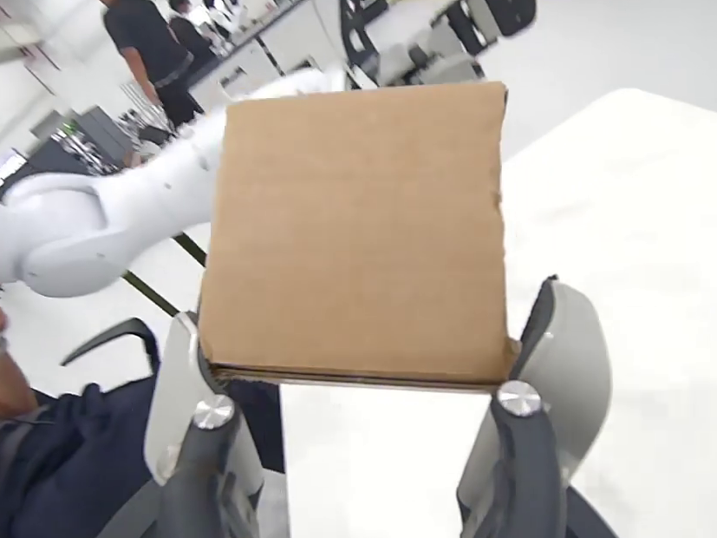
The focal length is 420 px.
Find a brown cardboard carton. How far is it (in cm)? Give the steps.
Position in the image: (358, 229)
Endpoints: (211, 242), (502, 234)
Apparent size = sqrt((502 - 211)^2 + (242 - 234)^2) = 291 px
True size ≈ 7.7 cm
Depth = focal length * true size / apparent size = 420 * 7.7 / 291 = 11.1 cm
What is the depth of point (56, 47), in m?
5.12
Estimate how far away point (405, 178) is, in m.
0.11
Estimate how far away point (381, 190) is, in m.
0.11
